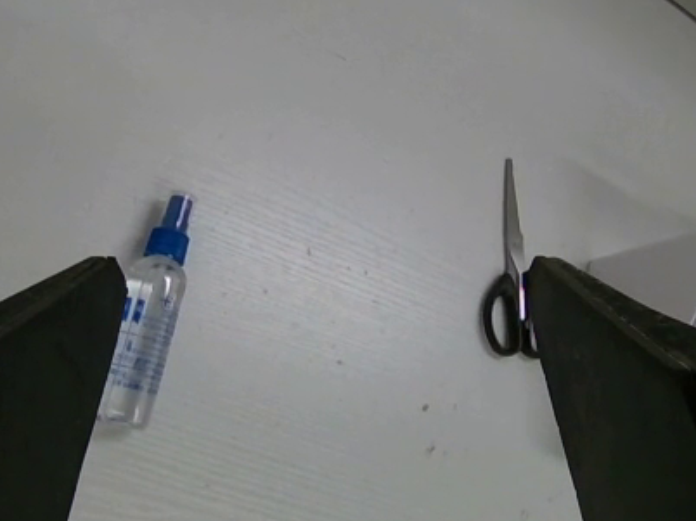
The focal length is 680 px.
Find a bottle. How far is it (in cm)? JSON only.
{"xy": [144, 334], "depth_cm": 36.5}
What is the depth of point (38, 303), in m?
0.11
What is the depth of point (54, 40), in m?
0.40
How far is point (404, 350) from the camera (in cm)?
45.6
